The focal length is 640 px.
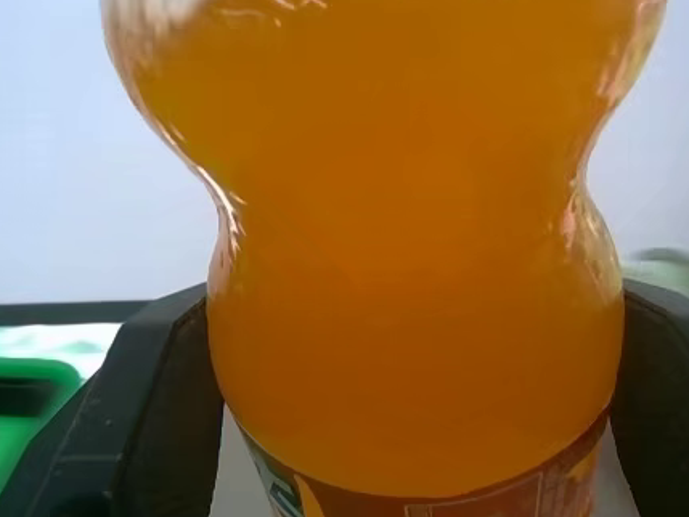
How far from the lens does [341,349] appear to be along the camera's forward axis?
71mm

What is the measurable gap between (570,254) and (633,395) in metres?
0.024

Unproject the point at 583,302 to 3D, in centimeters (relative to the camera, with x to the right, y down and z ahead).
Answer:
(2.8, 0.5, 7.2)

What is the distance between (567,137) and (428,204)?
0.017m

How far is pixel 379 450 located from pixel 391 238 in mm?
24

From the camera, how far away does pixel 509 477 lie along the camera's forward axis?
0.235 feet

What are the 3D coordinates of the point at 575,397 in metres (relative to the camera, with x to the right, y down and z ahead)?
(0.027, 0.016, 0.073)

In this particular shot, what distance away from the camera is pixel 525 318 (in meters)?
0.069

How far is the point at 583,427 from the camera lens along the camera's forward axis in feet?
0.246

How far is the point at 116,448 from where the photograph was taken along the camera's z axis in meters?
0.062

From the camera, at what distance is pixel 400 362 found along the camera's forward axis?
6.9 centimetres

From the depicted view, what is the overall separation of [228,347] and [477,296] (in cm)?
3.1

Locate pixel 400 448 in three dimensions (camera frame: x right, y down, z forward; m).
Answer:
(0.006, 0.021, 0.071)

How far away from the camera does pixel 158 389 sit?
0.069 meters

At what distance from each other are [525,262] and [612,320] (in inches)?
0.63

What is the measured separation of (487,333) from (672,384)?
23 millimetres

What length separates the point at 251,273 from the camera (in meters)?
0.074

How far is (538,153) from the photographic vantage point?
0.216ft
